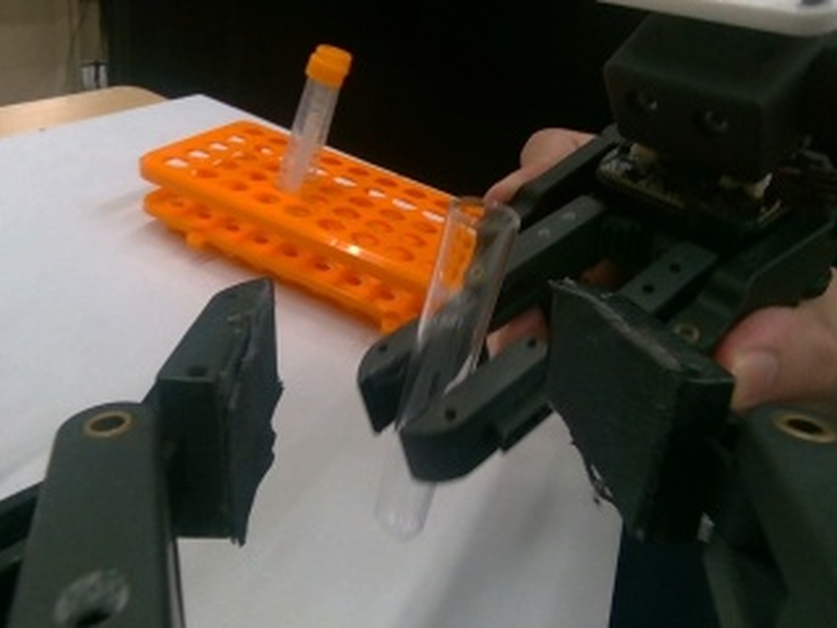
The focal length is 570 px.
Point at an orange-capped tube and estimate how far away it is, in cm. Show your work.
Location: (330, 58)
Endpoints: (287, 189), (335, 47)
Span in pixels = √((335 − 287)² + (189 − 47)²) = 150 px
Physical span ≈ 8.5 cm
Distance from the camera = focal length × physical span ÷ span in pixels = 570 × 8.5 ÷ 150 = 32.3 cm
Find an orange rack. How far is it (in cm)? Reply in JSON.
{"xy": [341, 239], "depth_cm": 32.3}
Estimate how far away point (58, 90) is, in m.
1.68
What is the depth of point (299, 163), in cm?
34.6
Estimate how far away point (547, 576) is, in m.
0.23
